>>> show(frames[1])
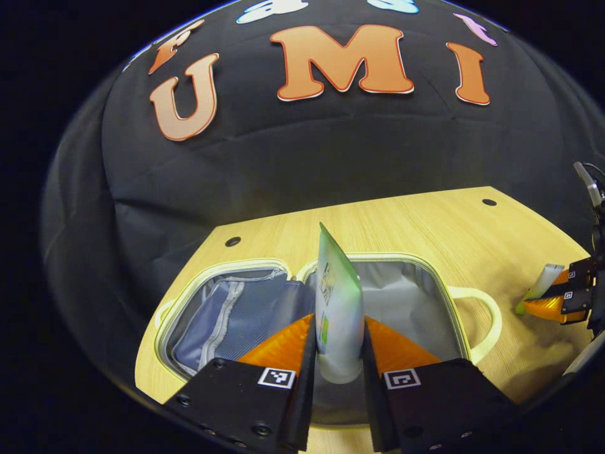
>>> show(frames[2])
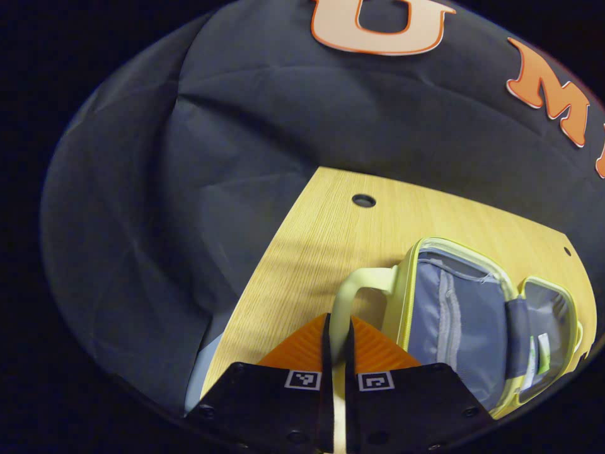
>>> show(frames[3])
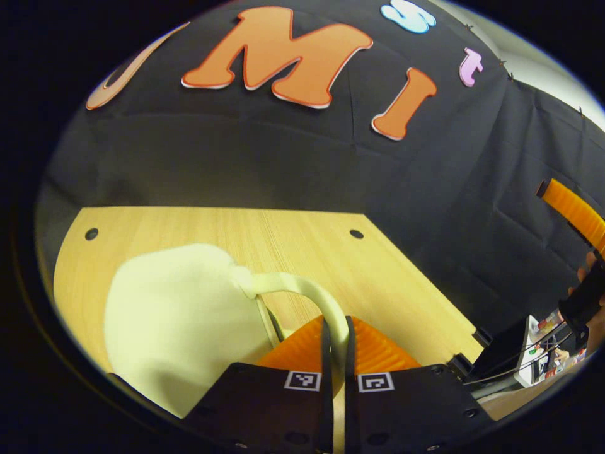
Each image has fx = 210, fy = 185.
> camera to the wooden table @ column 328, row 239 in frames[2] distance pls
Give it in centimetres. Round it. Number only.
37
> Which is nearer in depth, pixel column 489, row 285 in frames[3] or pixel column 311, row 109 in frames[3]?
pixel column 311, row 109 in frames[3]
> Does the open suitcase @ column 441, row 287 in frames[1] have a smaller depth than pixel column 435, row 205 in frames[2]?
yes
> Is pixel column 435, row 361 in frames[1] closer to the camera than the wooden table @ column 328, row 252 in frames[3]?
yes
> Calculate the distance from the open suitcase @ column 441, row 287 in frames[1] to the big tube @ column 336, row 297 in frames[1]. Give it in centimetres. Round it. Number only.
22
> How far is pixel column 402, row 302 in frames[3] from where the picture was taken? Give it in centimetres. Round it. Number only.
49
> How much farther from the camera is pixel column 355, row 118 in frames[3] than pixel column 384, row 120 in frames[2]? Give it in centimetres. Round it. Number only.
12
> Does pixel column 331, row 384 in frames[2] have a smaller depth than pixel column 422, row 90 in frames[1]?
yes
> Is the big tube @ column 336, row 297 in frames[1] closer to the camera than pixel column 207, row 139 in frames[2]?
yes
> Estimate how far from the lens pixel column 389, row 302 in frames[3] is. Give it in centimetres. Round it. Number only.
48
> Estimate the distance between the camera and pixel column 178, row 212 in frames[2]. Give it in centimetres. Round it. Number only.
55
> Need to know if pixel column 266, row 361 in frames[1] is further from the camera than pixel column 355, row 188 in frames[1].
no
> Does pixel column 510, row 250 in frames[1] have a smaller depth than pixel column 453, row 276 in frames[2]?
no
